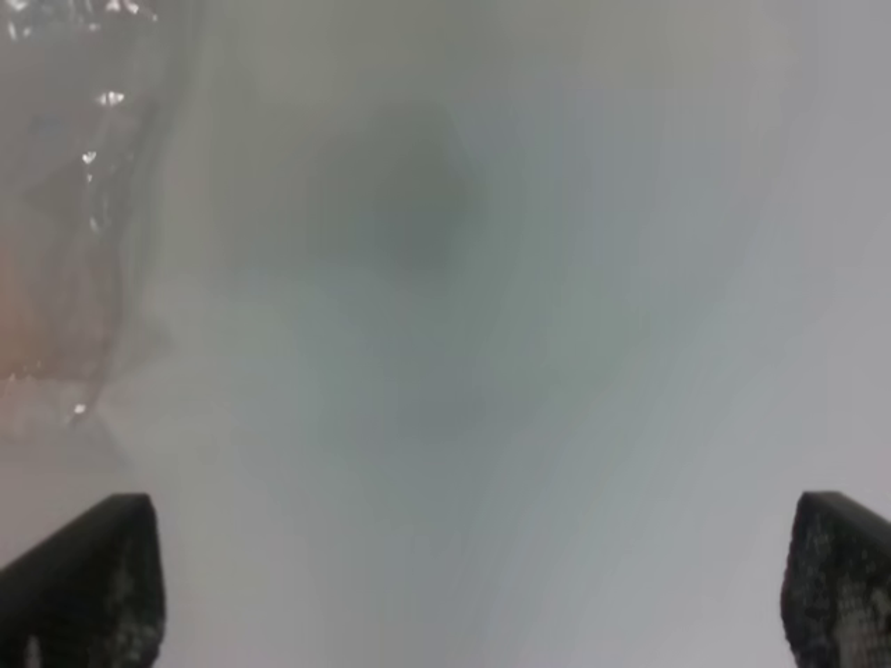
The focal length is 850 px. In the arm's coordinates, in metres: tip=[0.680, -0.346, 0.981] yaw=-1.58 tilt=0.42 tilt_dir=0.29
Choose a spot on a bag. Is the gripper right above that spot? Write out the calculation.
Bag: at (70, 209)
Where the gripper would land: (507, 411)
Error right in the picture: about -0.180 m
Error up in the picture: about 0.082 m
Picture right, in the arm's axes = (cos(yaw), sin(yaw)) = (cos(-1.58), sin(-1.58)) = (-0.009, -1.000)
Picture up, in the arm's axes = (-sin(yaw), cos(yaw)) = (1.000, -0.009)
Move = error right * picture right + error up * picture up = -0.180 * (-0.009, -1.000) + 0.082 * (1.000, -0.009) = (0.084, 0.179) m
Target = tip + move = (0.680, -0.346) + (0.084, 0.179) = (0.764, -0.167) m
Distance to move = sqrt(0.084^2 + 0.179^2) = 0.198 m
Lined up (within 0.02 m)? 0.198 >= 0.02, so no
